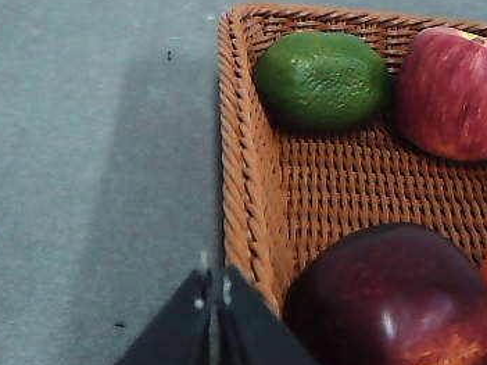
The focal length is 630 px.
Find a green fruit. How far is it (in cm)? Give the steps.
Position in the image: (321, 81)
Opposite edges: (321, 32), (321, 129)
Apparent size = 129 − 32 = 97 px
True size ≈ 5.5 cm
Depth = focal length × true size / apparent size = 630 × 5.5 / 97 = 35.7 cm
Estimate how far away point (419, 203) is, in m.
0.329
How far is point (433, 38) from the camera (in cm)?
34.2
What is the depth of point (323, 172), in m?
0.342
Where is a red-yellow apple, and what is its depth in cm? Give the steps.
Position in the image: (466, 86)
Opposite edges: (450, 158), (477, 36)
Apparent size = √((477 − 450)² + (158 − 36)²) = 125 px
True size ≈ 6.6 cm
Depth = focal length × true size / apparent size = 630 × 6.6 / 125 = 33.3 cm
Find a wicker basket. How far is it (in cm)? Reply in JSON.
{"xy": [300, 192], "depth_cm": 32.9}
